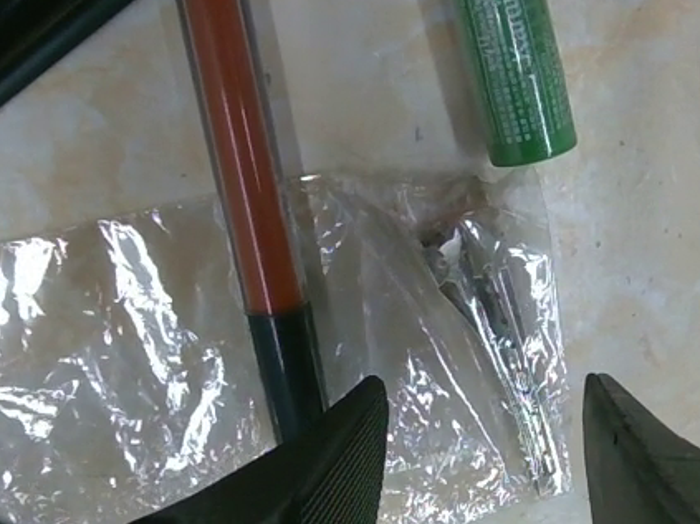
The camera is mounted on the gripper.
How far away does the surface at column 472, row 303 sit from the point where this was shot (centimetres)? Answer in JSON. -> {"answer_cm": 16.4}
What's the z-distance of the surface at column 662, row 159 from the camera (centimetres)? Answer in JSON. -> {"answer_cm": 16.4}
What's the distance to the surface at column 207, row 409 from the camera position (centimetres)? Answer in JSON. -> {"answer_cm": 16.6}
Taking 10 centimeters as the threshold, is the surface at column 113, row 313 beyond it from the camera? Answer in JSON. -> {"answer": true}
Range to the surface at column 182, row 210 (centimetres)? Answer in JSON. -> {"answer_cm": 15.4}
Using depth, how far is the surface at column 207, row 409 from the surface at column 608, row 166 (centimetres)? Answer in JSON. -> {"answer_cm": 10.7}
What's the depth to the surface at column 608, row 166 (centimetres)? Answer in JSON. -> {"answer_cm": 16.3}
